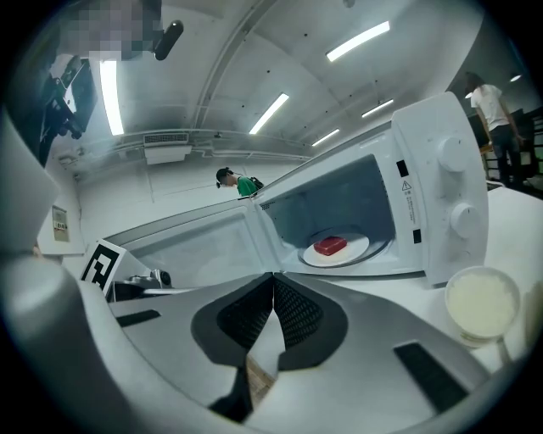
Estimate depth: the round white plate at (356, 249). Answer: About 226 mm
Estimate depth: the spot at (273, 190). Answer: About 292 mm
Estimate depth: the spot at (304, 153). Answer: About 5293 mm
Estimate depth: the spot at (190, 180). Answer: About 2771 mm
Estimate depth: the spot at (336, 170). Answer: About 194 mm
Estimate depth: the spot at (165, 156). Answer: About 2217 mm
